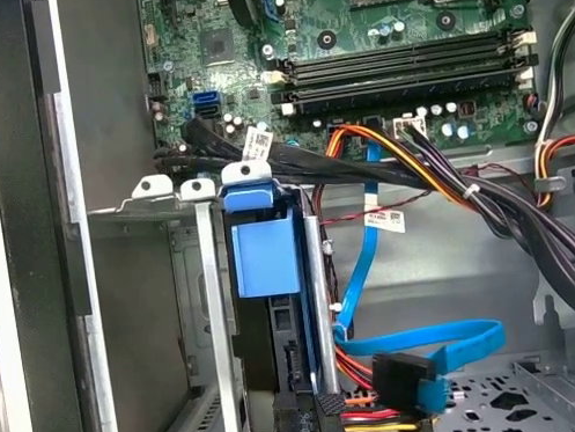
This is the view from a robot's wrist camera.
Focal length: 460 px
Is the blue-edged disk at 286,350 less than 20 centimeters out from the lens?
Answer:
Yes.
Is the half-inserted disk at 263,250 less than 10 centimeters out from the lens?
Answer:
No.
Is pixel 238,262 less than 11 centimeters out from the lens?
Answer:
No.
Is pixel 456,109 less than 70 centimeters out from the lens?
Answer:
Yes.
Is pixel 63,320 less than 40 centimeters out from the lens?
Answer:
Yes.
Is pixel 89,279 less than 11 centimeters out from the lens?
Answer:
No.
